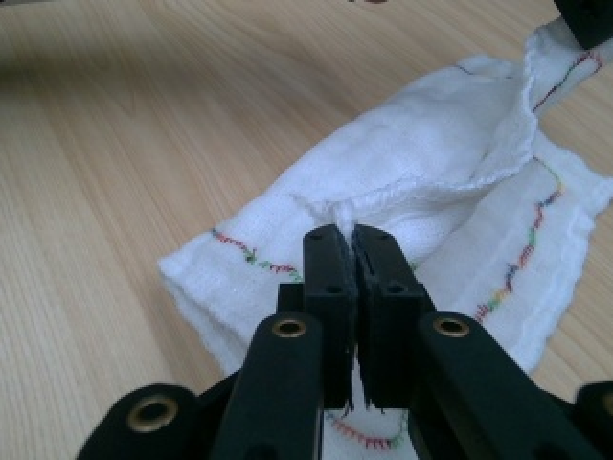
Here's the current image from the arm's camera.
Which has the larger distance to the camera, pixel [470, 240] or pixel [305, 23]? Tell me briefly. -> That would be pixel [305, 23].
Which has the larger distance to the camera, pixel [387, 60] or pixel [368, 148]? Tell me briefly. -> That would be pixel [387, 60].
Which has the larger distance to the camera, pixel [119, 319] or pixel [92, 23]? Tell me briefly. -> That would be pixel [92, 23].
